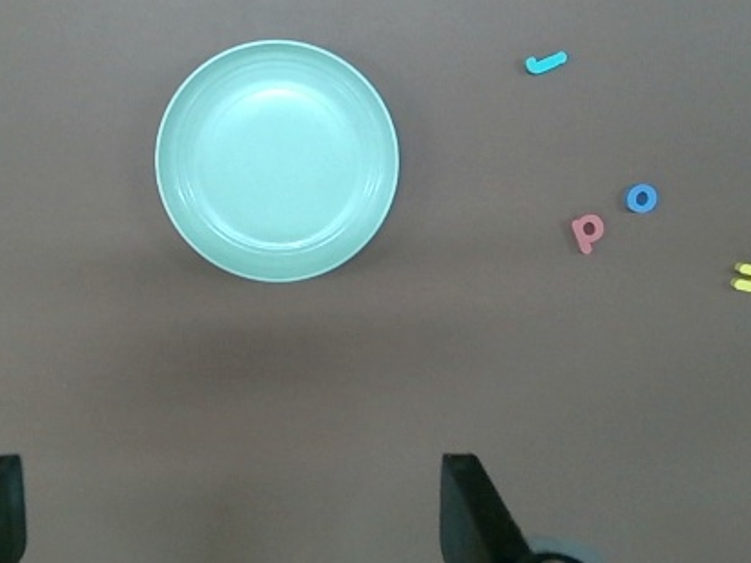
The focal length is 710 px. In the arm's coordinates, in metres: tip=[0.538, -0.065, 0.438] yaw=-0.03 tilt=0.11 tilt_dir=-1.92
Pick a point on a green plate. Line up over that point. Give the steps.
Green plate: pixel (276, 144)
Where the gripper would land: (284, 178)
Offset right in the image ~ -0.006 m
Offset up in the image ~ 0.028 m
Image right, in the arm's axes = (cos(yaw), sin(yaw)) = (cos(-0.03), sin(-0.03)) = (1.000, -0.030)
Image up, in the arm's axes = (-sin(yaw), cos(yaw)) = (0.030, 1.000)
Move = offset right * image right + offset up * image up = -0.006 * (1.000, -0.030) + 0.028 * (0.030, 1.000) = (-0.005, 0.028) m
Goal = tip + move = (0.538, -0.065) + (-0.005, 0.028) = (0.533, -0.037) m
Length of the move = sqrt((-0.005)**2 + 0.028**2) = 0.028 m
Lined up to begin with (within 0.02 m)? 0.028 >= 0.02, so no
